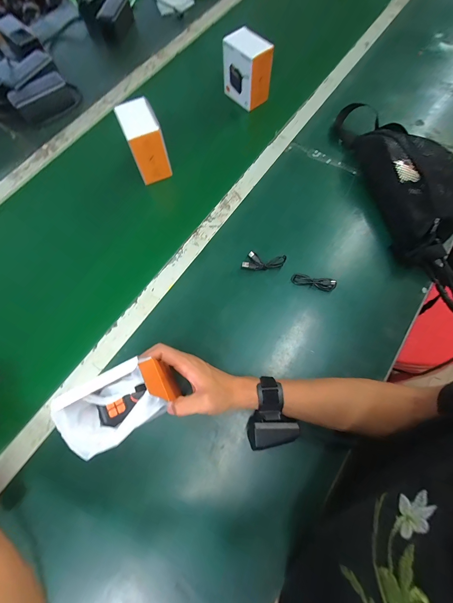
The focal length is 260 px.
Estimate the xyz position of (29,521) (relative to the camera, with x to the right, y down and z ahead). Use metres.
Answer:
(-0.285, 0.319, 0.383)

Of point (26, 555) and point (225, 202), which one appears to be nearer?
point (26, 555)

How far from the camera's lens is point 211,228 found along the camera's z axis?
1.760 feet

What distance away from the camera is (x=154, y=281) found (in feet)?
1.640

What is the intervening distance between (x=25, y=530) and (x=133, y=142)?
649 mm

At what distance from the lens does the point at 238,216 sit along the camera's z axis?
1.711 feet

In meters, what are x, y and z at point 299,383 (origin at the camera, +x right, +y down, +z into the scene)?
(0.107, 0.121, 0.390)

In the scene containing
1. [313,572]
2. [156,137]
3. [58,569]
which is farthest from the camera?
[156,137]

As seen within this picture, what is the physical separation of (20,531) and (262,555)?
34.3 cm

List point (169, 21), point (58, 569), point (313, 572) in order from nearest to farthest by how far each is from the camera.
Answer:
point (313, 572) < point (58, 569) < point (169, 21)

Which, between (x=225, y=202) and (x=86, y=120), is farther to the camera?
(x=86, y=120)

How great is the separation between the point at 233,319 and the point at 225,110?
0.632 meters

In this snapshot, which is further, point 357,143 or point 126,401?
point 357,143

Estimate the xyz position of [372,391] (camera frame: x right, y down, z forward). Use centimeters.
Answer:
(20.0, 12.3, 36.1)

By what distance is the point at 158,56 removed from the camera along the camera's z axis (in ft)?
2.458

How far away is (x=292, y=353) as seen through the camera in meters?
0.447

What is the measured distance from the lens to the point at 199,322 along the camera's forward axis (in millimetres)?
462

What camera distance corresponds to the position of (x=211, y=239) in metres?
0.519

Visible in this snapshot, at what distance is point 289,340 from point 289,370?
51mm

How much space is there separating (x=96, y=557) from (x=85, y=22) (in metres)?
1.264

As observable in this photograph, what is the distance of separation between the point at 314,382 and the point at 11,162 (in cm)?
79.0

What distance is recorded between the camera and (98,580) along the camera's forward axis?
362 mm

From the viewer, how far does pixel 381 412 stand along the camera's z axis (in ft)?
1.146
